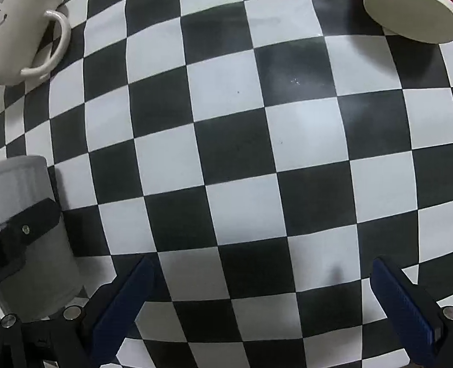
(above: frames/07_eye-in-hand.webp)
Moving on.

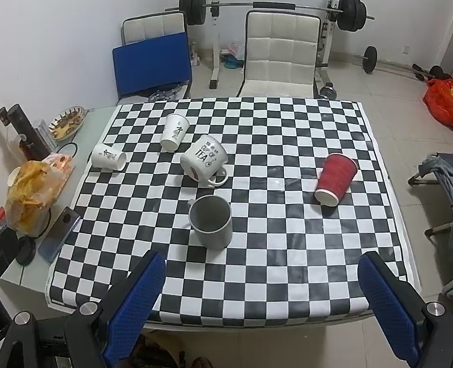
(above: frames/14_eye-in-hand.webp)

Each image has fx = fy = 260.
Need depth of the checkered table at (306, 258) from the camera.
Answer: ~54.7 cm.
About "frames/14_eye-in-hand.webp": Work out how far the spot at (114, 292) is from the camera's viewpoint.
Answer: ~9.0 cm.
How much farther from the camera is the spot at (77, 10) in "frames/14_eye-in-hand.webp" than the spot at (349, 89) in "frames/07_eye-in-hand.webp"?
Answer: 73.5 cm.
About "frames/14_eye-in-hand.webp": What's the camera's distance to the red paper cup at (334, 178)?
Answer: ~58.4 cm.
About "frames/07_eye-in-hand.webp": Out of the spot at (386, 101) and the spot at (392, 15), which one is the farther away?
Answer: The spot at (386, 101).
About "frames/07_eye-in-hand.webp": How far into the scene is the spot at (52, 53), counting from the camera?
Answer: ~18.1 cm.
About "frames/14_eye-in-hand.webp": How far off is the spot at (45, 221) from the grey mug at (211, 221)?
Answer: ~52.0 cm.
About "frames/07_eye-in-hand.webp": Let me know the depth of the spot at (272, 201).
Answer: ~15.7 cm.
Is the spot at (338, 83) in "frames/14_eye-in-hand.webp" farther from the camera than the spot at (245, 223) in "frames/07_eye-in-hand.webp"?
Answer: Yes.
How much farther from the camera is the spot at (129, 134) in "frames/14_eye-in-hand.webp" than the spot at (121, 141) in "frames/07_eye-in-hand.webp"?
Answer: 64.3 cm.
